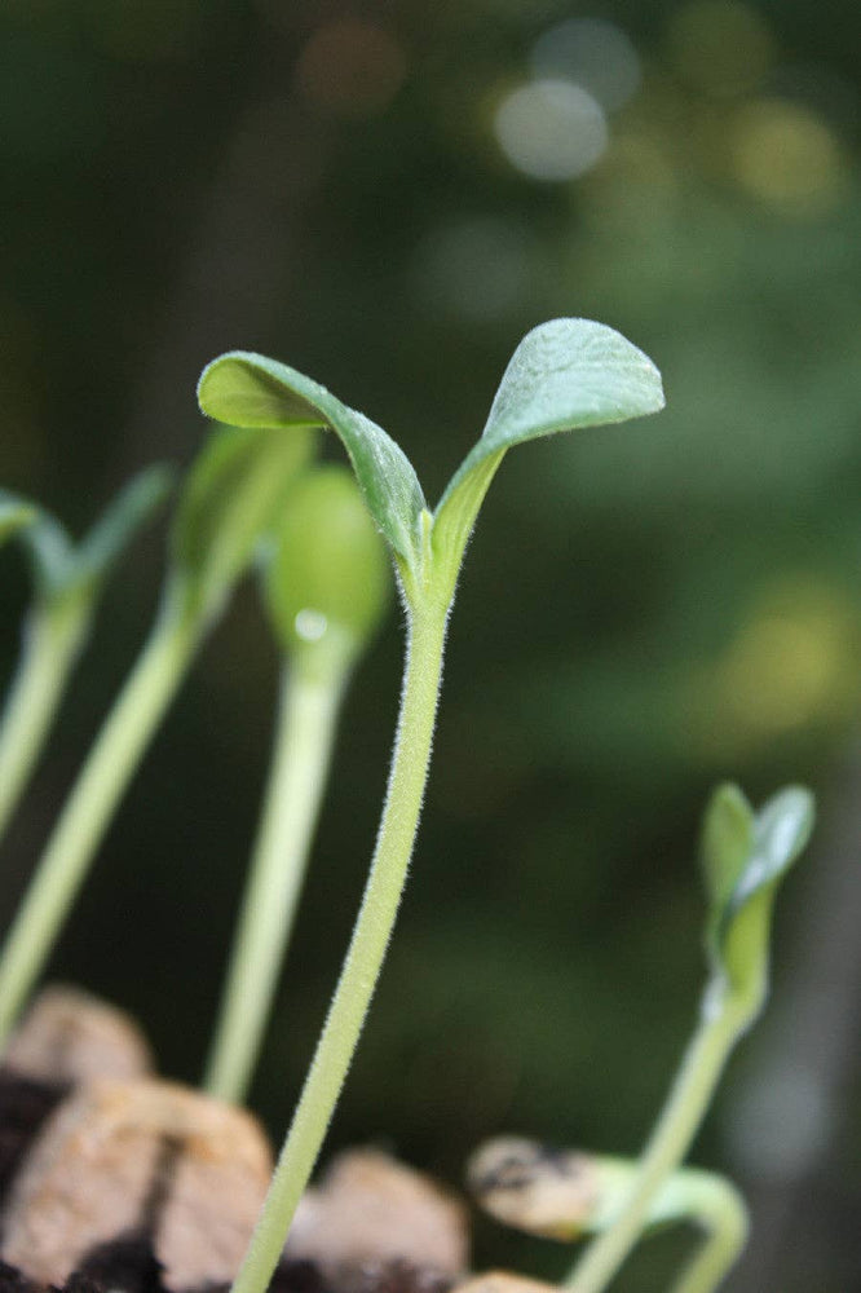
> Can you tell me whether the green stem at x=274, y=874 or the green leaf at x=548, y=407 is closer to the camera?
The green leaf
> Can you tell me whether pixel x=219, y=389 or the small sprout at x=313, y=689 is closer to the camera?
Pixel x=219, y=389
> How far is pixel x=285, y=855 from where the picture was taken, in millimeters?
Around 195 millimeters
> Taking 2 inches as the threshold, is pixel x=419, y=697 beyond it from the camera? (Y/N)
Y
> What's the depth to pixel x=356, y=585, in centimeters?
Around 20.1 centimeters
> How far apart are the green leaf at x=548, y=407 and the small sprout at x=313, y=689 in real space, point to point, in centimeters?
Around 7.7 centimeters
